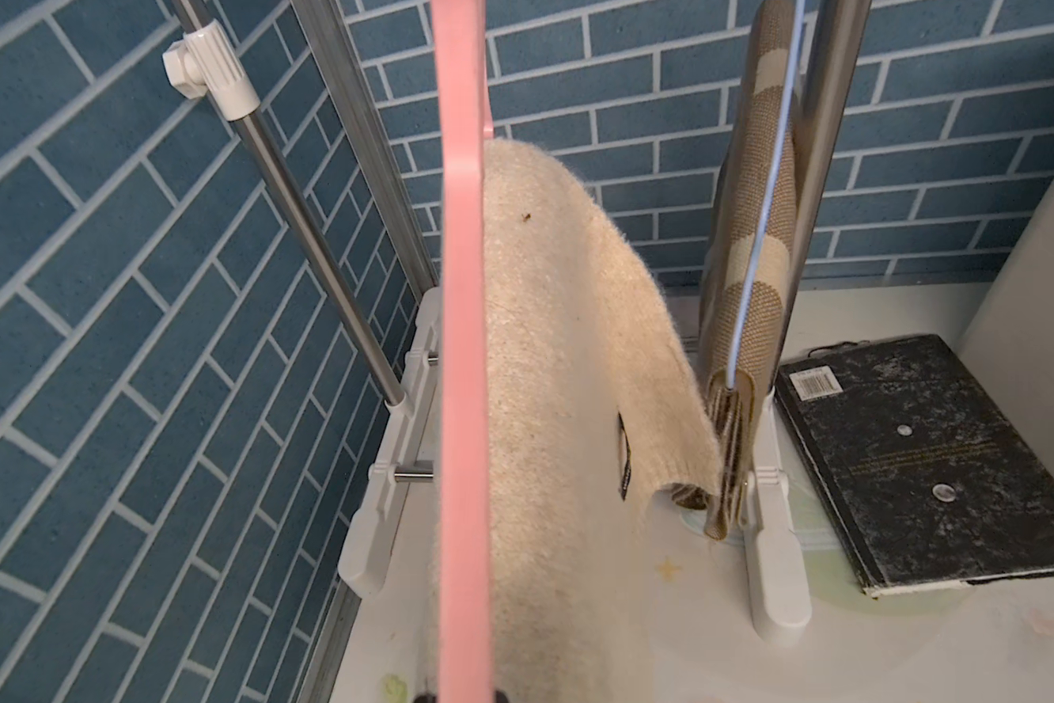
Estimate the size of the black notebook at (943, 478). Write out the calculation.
True size ≈ 21.8 cm
Edge pixels: (882, 341), (990, 580)
Size in pixels = √((990 − 882)² + (580 − 341)²) = 262 px
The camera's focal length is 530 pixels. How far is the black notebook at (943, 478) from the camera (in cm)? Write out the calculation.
Distance = focal length × true size / size in pixels = 530 × 21.8 / 262 = 44.1 cm
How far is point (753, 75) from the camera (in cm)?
32.2
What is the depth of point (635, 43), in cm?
50.2
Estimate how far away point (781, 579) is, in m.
0.409
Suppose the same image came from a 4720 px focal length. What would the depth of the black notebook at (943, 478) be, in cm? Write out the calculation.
Distance = focal length × true size / size in pixels = 4720 × 21.8 / 262 = 392.7 cm
